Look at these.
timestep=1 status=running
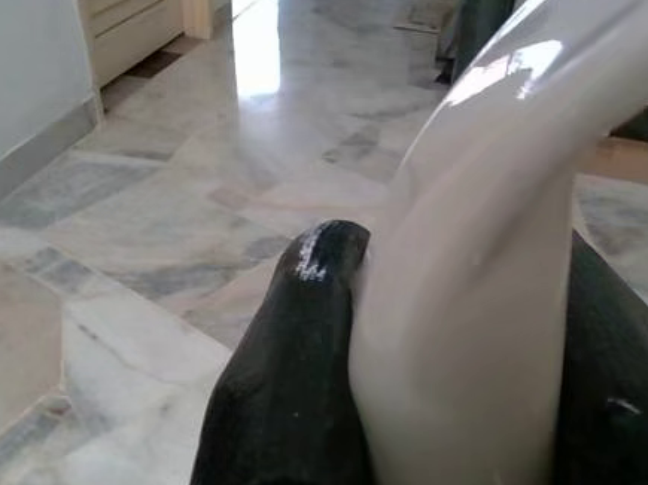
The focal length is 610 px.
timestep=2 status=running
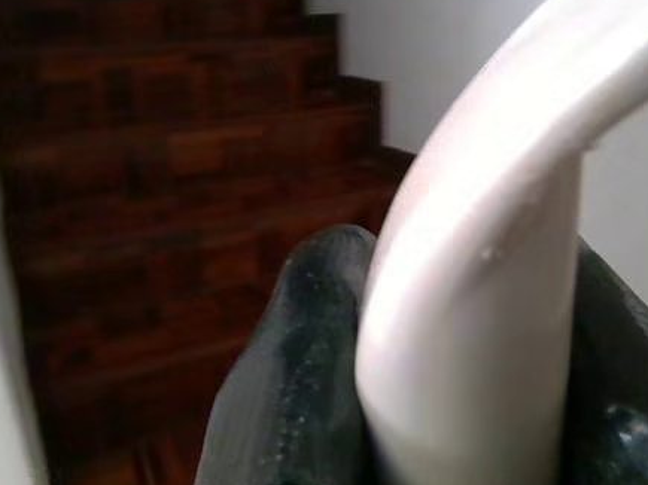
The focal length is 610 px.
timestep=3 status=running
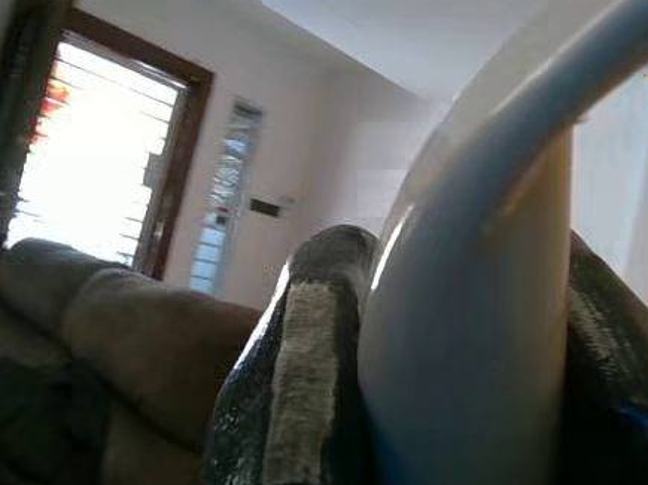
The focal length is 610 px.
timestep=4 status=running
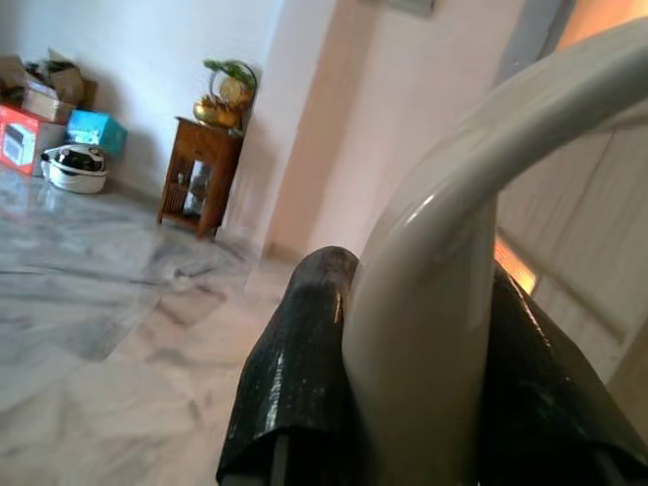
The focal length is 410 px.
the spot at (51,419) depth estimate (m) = 0.965
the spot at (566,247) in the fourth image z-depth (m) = 0.857
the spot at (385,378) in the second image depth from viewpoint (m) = 0.058
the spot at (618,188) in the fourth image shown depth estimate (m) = 0.789
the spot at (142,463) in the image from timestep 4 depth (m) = 0.936
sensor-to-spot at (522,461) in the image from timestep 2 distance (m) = 0.058
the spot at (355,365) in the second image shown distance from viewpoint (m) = 0.062
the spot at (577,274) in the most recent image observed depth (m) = 0.784
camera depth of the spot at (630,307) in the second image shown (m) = 0.065
